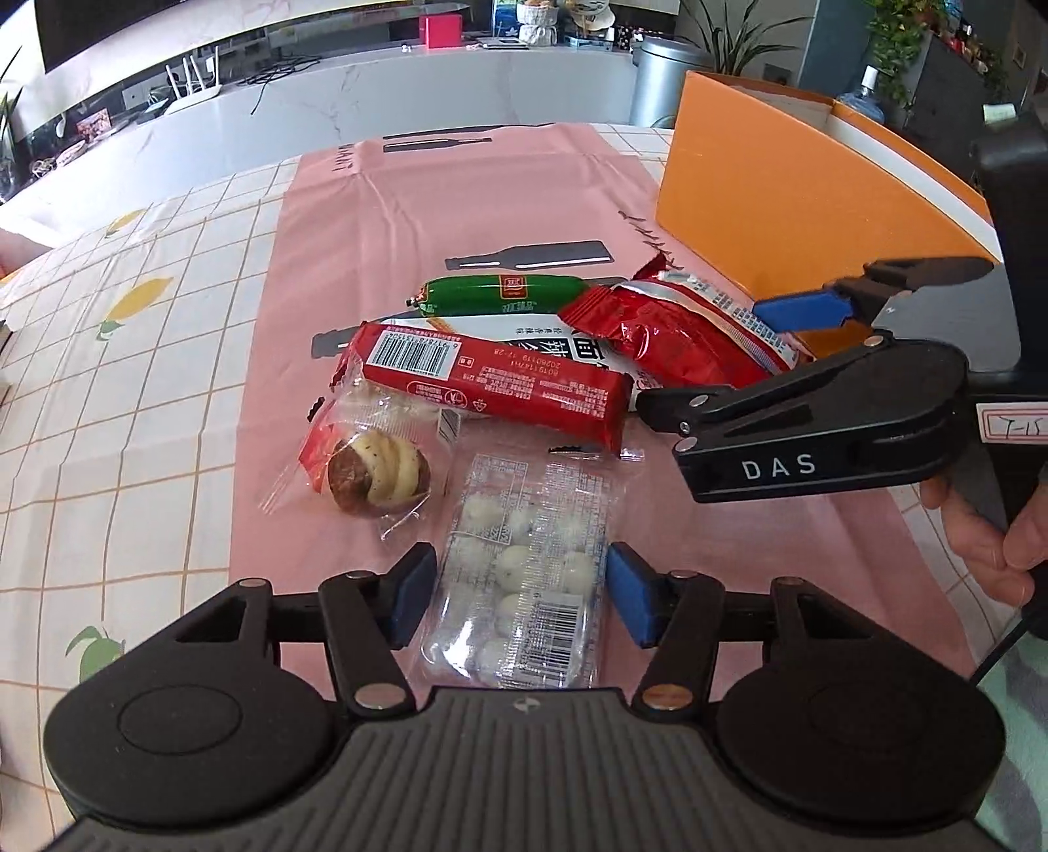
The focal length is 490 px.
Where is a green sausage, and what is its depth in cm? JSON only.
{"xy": [502, 293], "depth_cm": 22.2}
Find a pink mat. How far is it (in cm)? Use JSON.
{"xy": [459, 197], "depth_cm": 31.4}
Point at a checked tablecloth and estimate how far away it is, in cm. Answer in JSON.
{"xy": [131, 394], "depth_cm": 20.1}
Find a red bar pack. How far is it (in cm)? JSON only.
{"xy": [492, 381], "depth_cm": 17.7}
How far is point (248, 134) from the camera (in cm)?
112.7
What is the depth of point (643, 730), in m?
0.05
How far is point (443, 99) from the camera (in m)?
1.27
